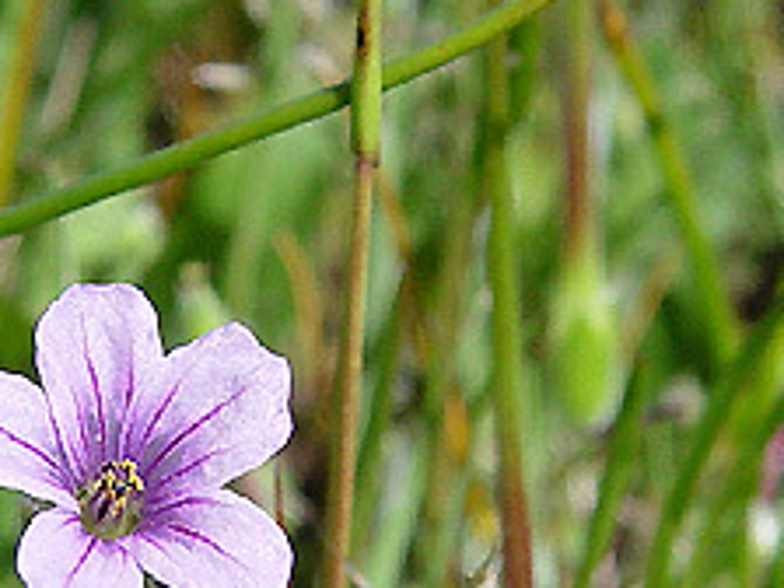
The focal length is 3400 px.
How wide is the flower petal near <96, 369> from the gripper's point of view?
It's about 0.008 meters across.

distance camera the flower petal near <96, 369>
Close to 0.237 meters.

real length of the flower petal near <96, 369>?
0.014 meters end to end.

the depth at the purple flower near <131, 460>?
About 0.243 meters.

